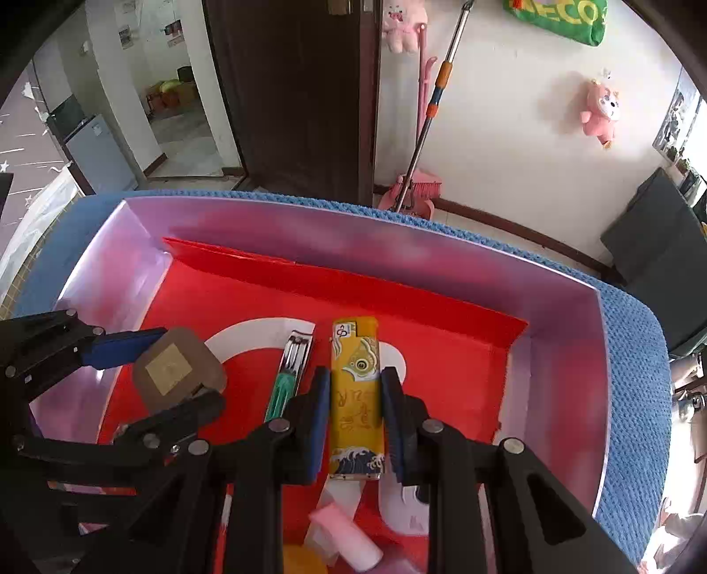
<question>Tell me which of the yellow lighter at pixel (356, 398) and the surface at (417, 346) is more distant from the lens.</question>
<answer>surface at (417, 346)</answer>
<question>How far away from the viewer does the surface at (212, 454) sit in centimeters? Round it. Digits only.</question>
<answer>6</answer>
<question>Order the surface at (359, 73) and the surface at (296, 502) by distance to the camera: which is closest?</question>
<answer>surface at (296, 502)</answer>
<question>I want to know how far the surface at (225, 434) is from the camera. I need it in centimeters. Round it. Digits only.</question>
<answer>14</answer>
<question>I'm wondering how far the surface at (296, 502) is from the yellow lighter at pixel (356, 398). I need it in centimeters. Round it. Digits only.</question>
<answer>8</answer>
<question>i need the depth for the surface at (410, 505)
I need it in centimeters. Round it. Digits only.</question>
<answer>10</answer>
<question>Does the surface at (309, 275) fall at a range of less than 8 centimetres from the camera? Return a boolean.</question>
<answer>False</answer>
